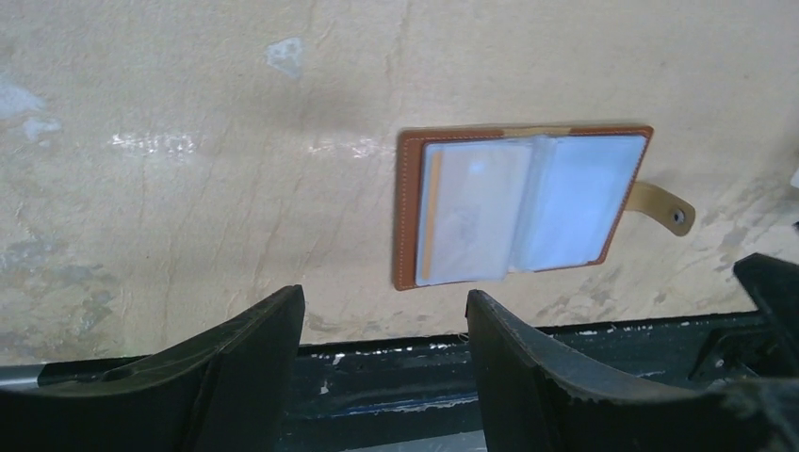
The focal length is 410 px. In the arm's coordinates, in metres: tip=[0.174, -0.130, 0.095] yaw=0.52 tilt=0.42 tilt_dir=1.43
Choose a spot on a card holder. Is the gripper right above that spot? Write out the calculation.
Card holder: pixel (514, 192)
Spot straight below the gripper: (347, 196)
Error right in the image ~ 0.097 m
Error up in the image ~ -0.004 m
Image right, in the arm's axes = (cos(yaw), sin(yaw)) = (cos(0.52), sin(0.52)) = (0.868, 0.497)
Image up, in the arm's axes = (-sin(yaw), cos(yaw)) = (-0.497, 0.868)
Move = error right * image right + error up * image up = 0.097 * (0.868, 0.497) + (-0.004) * (-0.497, 0.868) = (0.086, 0.045) m
Goal = tip + move = (0.174, -0.130) + (0.086, 0.045) = (0.260, -0.085) m
Distance to move = sqrt(0.086**2 + 0.045**2) = 0.097 m
Lined up (within 0.02 m)? 0.097 >= 0.02, so no
